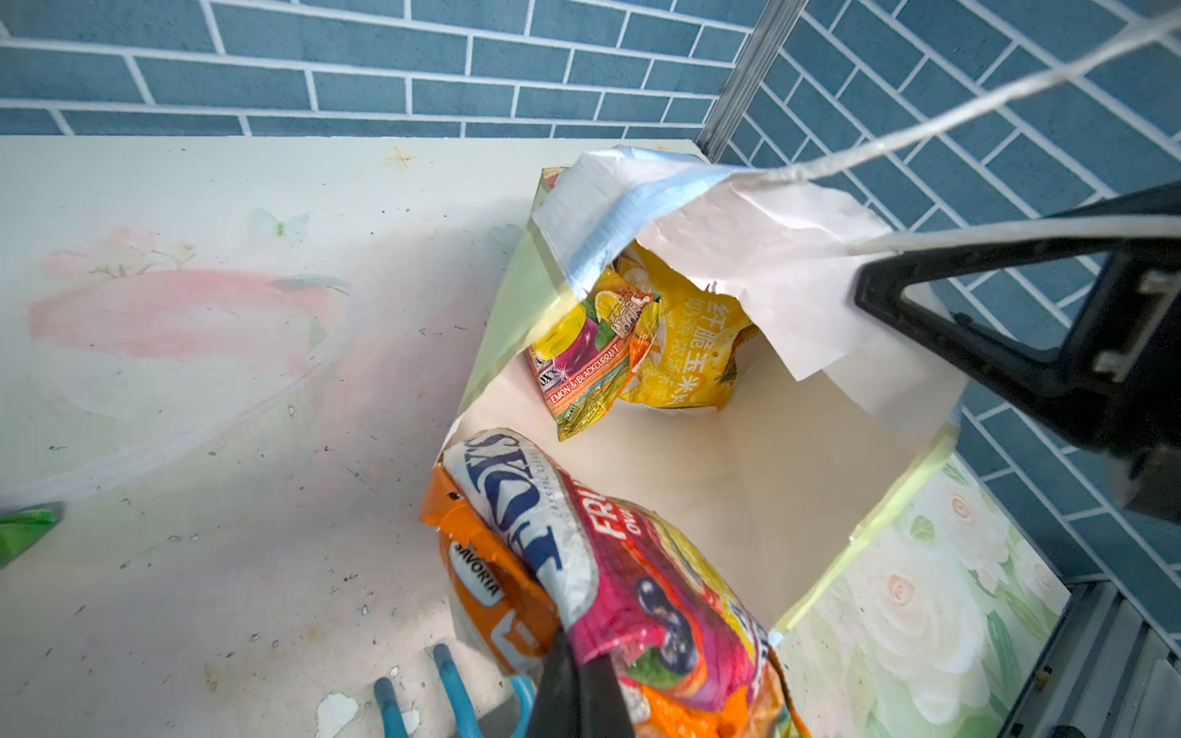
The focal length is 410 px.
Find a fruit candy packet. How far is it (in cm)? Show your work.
Pixel: (592, 349)
Opposite edges: (545, 402), (652, 294)
Apparent size = √((652 - 545)² + (402 - 294)²) = 152 px
Actual size ≈ 10.9 cm
Distance = focal length · actual size / apparent size = 410 · 10.9 / 152 = 29.4 cm
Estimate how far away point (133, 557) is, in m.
0.218
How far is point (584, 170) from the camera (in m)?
0.138
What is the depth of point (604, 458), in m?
0.329
